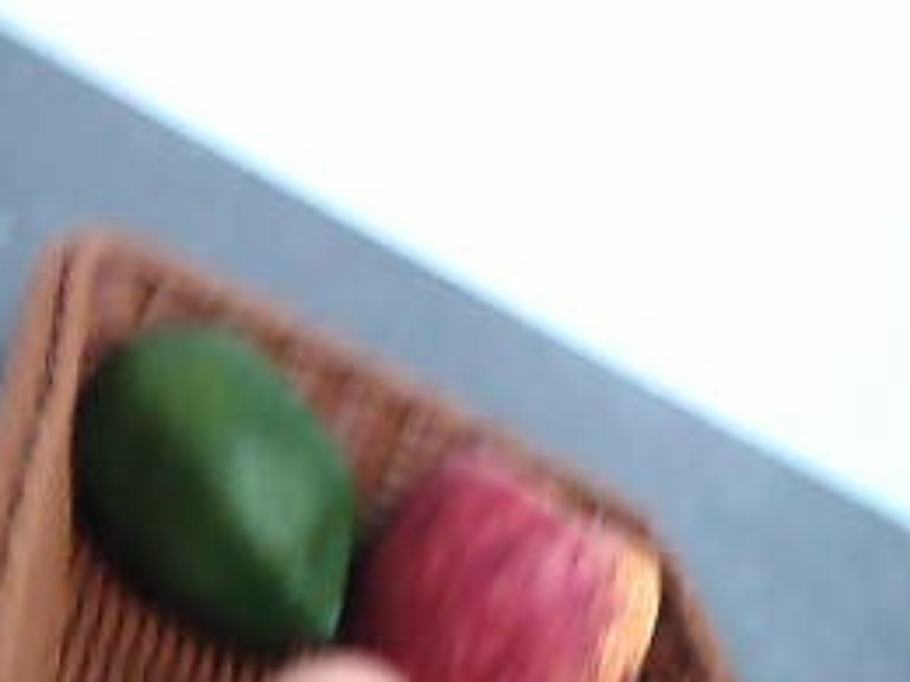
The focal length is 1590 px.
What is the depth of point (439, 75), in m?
0.716
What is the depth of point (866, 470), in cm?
84.7
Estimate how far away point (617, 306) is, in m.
0.784
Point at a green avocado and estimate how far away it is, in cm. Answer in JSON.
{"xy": [211, 477], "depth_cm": 36.0}
